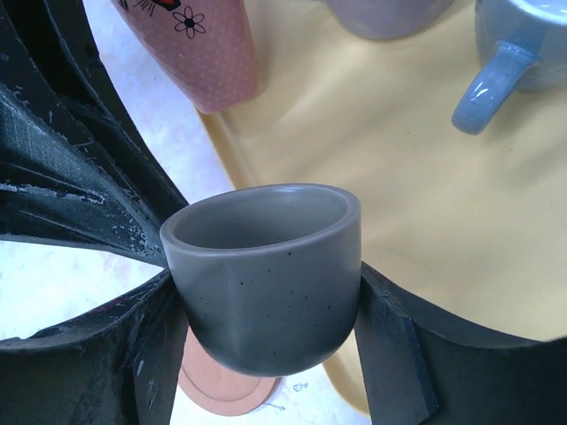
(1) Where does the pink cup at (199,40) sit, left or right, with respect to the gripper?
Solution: left
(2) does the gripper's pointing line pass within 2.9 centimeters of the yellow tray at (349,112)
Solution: no
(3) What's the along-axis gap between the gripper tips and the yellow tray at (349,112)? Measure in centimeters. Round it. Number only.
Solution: 11
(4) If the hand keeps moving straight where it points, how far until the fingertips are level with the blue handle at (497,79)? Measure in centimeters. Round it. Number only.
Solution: 4
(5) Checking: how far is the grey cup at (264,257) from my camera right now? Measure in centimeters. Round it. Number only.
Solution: 9
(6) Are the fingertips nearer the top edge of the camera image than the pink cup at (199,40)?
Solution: no
